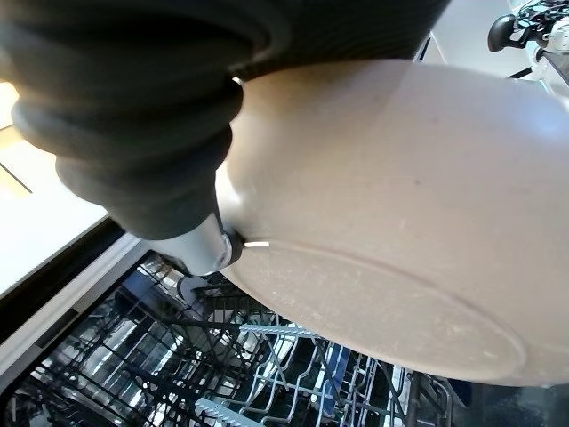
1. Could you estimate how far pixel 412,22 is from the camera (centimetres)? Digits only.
6.1
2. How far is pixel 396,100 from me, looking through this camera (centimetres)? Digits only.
6.6
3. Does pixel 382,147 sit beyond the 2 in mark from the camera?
Yes
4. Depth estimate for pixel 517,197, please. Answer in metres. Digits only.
0.067
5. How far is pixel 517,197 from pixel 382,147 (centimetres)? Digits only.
3.3
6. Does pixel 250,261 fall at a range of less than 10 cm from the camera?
No
